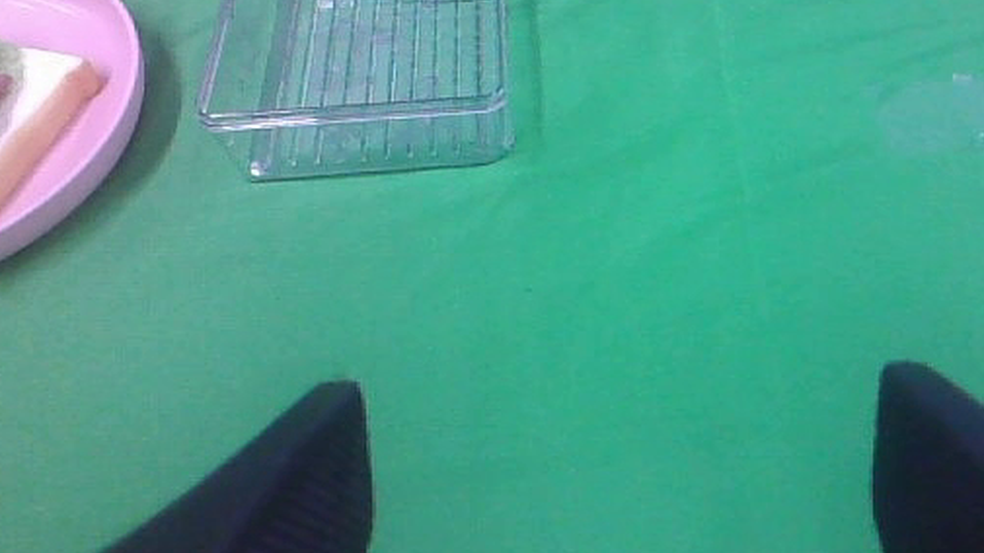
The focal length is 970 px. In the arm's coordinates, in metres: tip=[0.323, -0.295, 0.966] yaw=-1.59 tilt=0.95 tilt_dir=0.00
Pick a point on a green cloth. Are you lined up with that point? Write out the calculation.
Green cloth: at (840, 123)
Going straight down, the gripper lands: below the image
Gap right in the image: about 0.115 m
Gap up in the image: about 0.247 m
Image right, in the arm's axes = (cos(yaw), sin(yaw)) = (cos(-1.59), sin(-1.59)) = (-0.019, -1.000)
Image up, in the arm's axes = (-sin(yaw), cos(yaw)) = (1.000, -0.019)
Move = gap right * image right + gap up * image up = 0.115 * (-0.019, -1.000) + 0.247 * (1.000, -0.019) = (0.245, -0.120) m
Goal = tip + move = (0.323, -0.295) + (0.245, -0.120) = (0.568, -0.415) m
Length of the move = sqrt(0.245^2 + (-0.120)^2) = 0.273 m
Lined up (within 0.02 m)? 0.273 >= 0.02, so no
